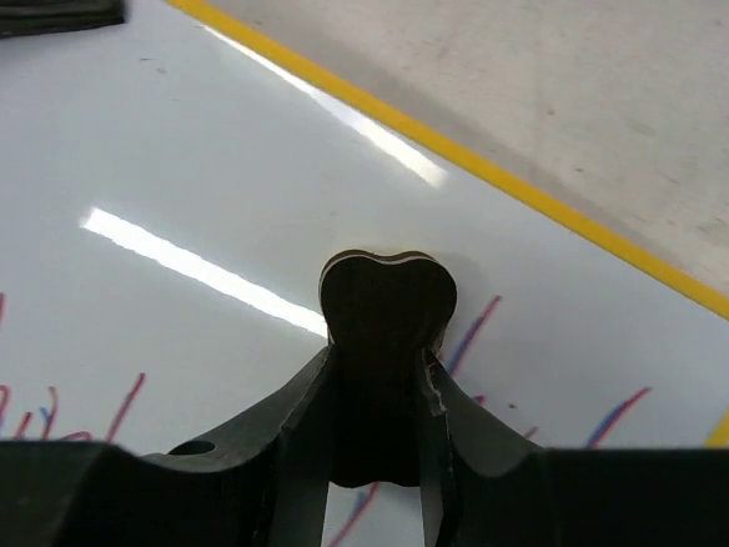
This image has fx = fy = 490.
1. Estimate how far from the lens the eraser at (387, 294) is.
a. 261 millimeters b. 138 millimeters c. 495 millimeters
b
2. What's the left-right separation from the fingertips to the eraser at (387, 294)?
3 millimeters right
